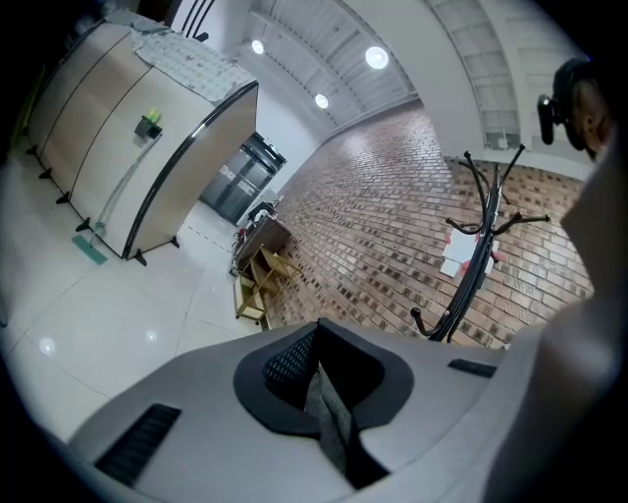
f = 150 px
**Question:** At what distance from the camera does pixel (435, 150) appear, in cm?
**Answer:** Around 109.4 centimeters.

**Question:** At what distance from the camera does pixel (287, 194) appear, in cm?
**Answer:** Around 385.6 centimeters.

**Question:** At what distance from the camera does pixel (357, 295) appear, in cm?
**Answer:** Around 95.7 centimeters.

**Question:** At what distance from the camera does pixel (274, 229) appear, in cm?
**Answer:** Around 189.3 centimeters.

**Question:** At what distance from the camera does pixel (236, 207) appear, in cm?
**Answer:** Around 450.2 centimeters.

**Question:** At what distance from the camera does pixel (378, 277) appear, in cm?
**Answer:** Around 92.5 centimeters.

